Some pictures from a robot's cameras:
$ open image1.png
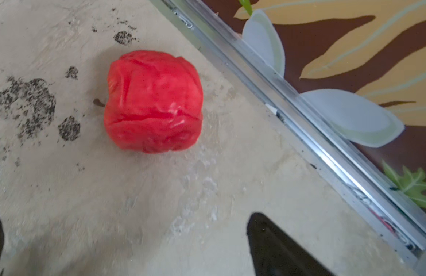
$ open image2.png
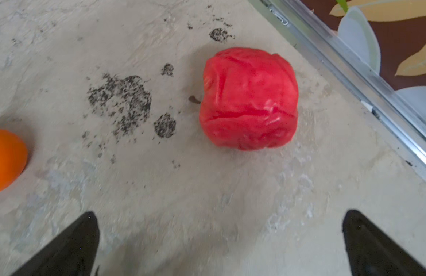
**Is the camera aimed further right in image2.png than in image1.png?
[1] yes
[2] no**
2

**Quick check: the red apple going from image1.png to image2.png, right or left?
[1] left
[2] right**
2

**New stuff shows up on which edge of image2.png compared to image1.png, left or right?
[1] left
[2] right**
1

